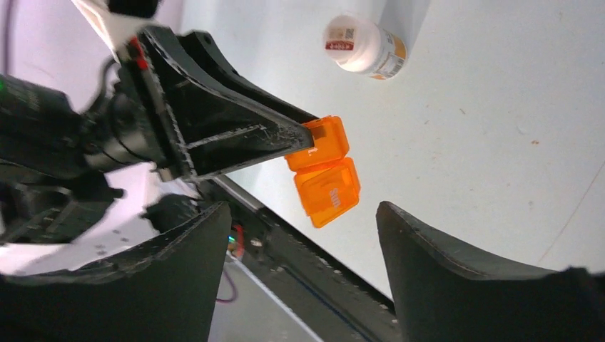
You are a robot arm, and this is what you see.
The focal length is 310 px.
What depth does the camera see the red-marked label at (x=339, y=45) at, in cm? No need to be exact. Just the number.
28
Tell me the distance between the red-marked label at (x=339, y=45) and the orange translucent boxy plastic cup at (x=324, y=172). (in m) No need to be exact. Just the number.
0.14
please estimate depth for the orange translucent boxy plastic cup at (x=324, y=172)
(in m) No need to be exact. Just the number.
0.19
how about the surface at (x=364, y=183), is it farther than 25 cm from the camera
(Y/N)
Y
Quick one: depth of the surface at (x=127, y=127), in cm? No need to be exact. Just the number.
21
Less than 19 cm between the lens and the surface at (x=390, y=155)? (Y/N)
N
